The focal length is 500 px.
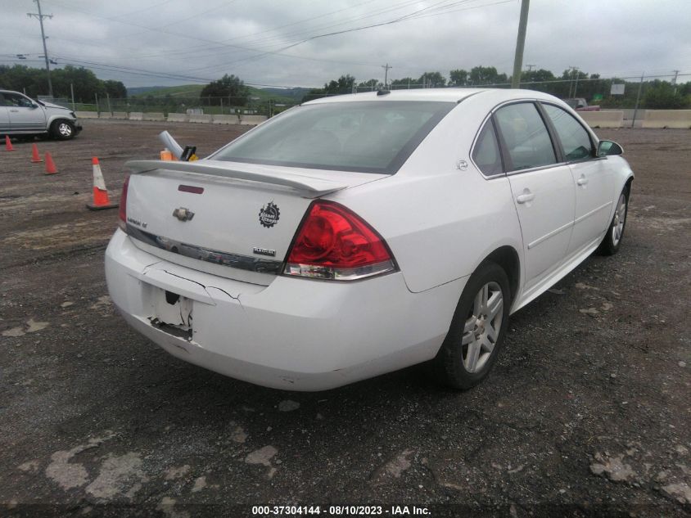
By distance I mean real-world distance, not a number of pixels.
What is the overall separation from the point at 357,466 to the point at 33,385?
1.86 meters

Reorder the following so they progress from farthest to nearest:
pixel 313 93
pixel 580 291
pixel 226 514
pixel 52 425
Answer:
pixel 313 93, pixel 580 291, pixel 52 425, pixel 226 514

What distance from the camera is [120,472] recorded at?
2077mm

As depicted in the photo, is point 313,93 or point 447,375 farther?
point 313,93

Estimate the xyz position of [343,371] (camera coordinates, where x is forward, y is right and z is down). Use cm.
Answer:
(198, -1, 44)

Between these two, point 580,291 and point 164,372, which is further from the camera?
point 580,291

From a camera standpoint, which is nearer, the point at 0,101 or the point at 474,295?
the point at 474,295

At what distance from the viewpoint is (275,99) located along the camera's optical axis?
4059cm

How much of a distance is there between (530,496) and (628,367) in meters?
1.33

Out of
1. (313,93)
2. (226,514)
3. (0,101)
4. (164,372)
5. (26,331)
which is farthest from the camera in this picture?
(313,93)

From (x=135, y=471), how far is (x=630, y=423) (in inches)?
88.0

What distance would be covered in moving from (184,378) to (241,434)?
66 cm

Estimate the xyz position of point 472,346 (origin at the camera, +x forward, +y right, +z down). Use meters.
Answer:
(2.58, 0.65, 0.45)

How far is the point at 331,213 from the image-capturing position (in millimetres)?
1933

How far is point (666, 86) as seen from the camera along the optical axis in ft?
84.7

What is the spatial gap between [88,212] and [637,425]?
275 inches

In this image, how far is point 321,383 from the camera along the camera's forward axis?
2.01m

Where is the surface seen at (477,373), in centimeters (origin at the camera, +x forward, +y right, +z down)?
(265, 70, 61)

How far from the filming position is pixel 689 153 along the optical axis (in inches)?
537

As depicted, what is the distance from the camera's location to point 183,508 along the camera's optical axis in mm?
1899

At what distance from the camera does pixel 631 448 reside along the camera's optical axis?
2190 mm

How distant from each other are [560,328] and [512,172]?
123cm

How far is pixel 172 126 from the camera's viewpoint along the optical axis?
107ft
